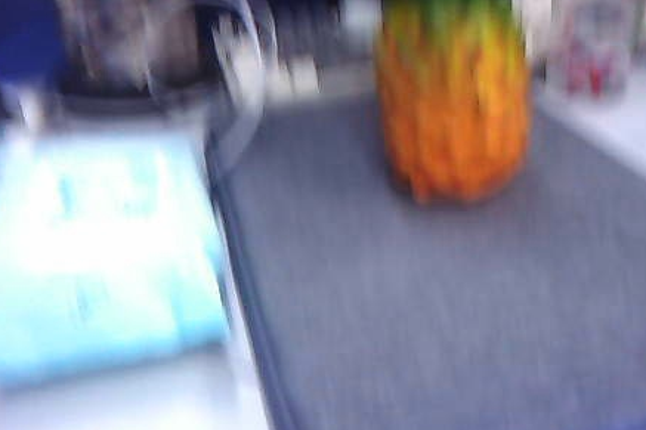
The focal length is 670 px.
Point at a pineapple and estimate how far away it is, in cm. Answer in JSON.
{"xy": [451, 56], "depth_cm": 37.7}
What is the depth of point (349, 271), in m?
0.354
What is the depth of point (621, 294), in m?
0.327
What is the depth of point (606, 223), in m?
0.389
